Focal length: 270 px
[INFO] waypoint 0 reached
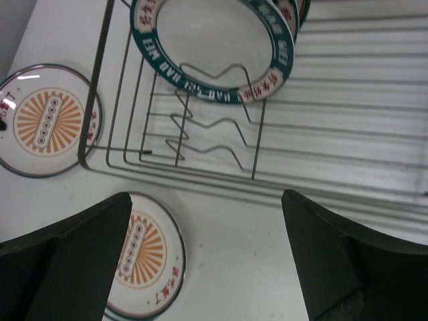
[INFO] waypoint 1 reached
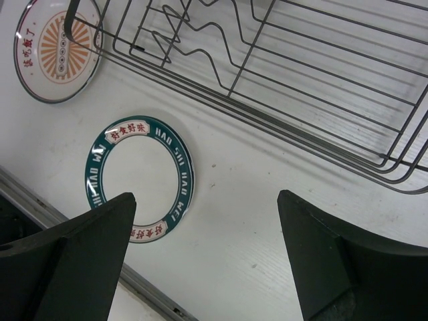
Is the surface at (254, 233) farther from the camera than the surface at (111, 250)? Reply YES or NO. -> YES.
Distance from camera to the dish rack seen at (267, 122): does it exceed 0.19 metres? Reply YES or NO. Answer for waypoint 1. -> YES.
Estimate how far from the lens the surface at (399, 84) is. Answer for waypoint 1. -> 0.291 metres, roughly.
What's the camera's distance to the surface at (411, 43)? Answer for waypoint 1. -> It's about 0.287 metres away.
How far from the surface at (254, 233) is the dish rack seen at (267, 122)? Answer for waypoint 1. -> Approximately 0.144 metres.
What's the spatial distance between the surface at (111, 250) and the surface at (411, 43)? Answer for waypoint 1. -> Approximately 0.355 metres.
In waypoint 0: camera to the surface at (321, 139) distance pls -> 0.327 metres.
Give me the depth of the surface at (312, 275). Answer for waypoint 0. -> Somewhere near 0.105 metres.
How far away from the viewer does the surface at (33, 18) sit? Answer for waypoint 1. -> Approximately 0.475 metres.
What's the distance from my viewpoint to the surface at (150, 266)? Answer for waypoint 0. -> The surface at (150, 266) sits about 0.374 metres away.
